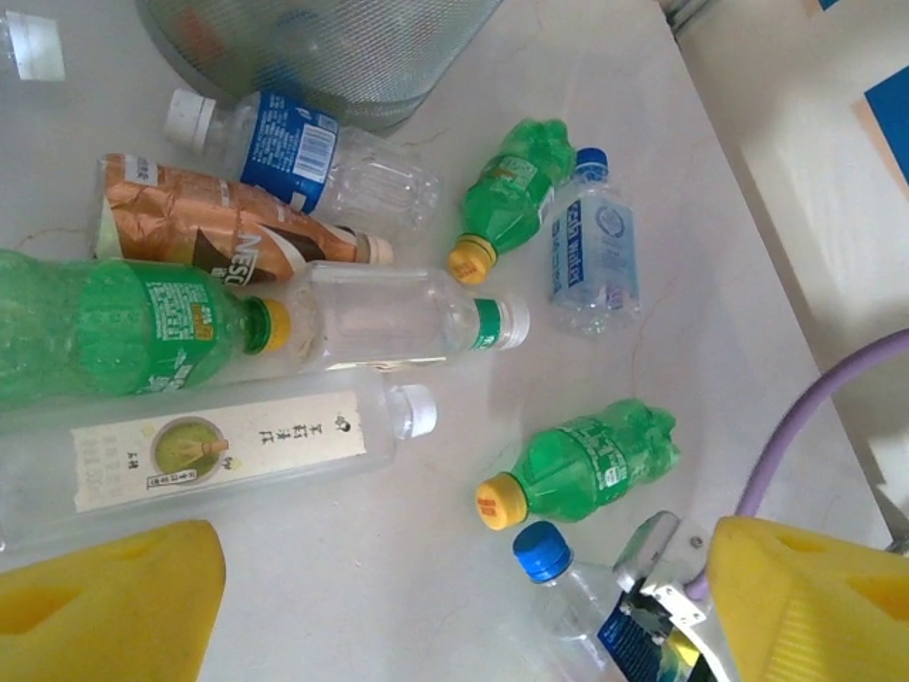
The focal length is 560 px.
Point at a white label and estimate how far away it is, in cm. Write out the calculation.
Location: (175, 453)
Edge pixels: (208, 410), (222, 483)
Size in the image = sqrt((222 - 208)^2 + (483 - 410)^2) = 74 px
Physical size ≈ 3.3 cm
Distance from the camera = focal length * physical size / size in the image = 560 * 3.3 / 74 = 25.0 cm
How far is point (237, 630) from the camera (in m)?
0.278
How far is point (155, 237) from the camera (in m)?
0.265
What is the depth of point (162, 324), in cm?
23.4
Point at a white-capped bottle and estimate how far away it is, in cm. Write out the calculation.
Location: (338, 174)
Edge pixels: (172, 101), (433, 215)
Size in the image = sqrt((433 - 172)^2 + (215 - 101)^2) = 285 px
Physical size ≈ 16.0 cm
Distance from the camera = focal length * physical size / size in the image = 560 * 16.0 / 285 = 31.4 cm
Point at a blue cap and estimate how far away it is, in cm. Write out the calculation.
Location: (541, 550)
Edge pixels: (521, 565), (562, 537)
Size in the image = sqrt((562 - 521)^2 + (565 - 537)^2) = 50 px
Physical size ≈ 2.9 cm
Distance from the camera = focal length * physical size / size in the image = 560 * 2.9 / 50 = 32.5 cm
